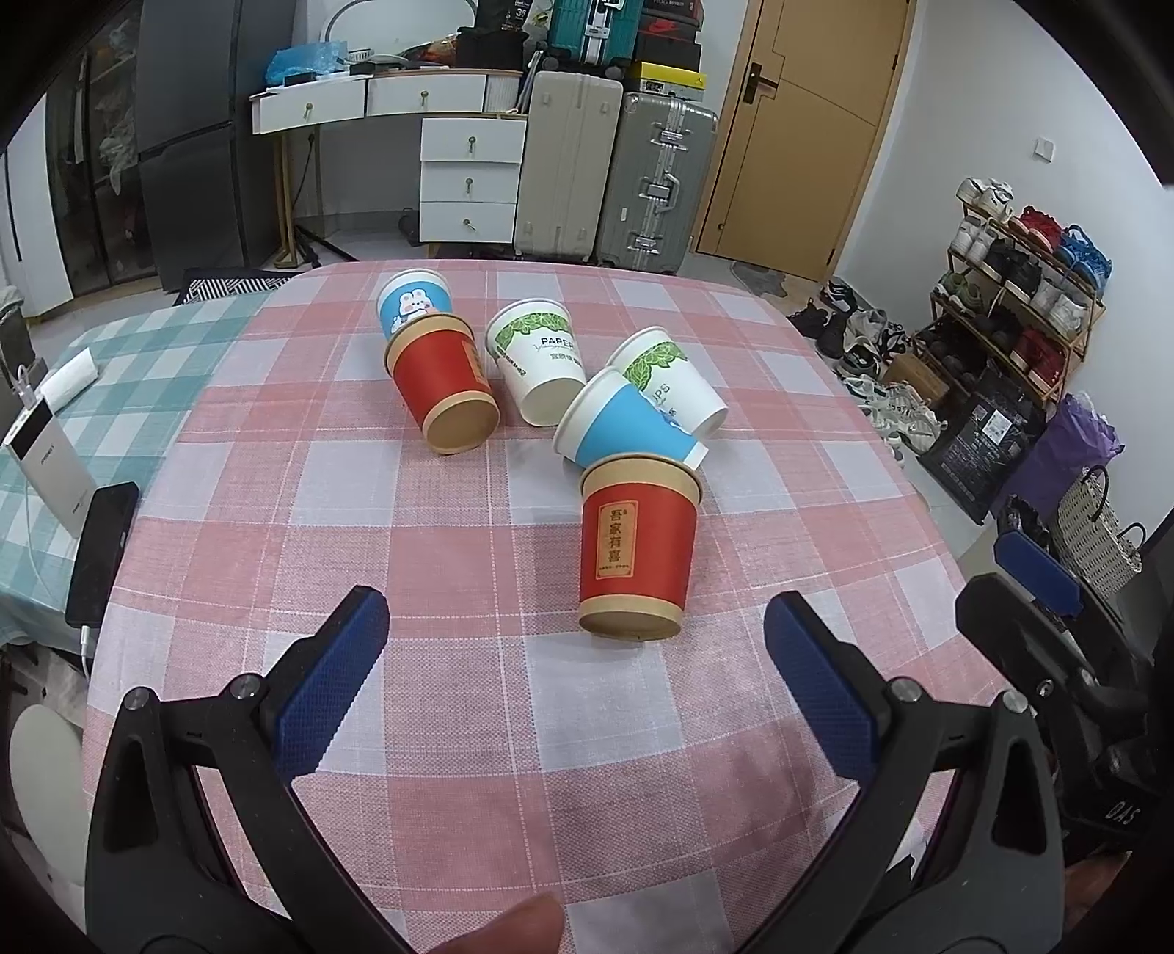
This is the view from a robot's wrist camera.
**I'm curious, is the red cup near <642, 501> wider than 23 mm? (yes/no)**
Yes.

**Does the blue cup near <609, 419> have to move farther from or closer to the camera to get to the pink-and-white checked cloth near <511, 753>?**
Closer.

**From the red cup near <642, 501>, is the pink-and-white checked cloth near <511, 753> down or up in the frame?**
Down.

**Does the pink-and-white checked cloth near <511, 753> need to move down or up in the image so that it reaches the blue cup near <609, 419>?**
Up.

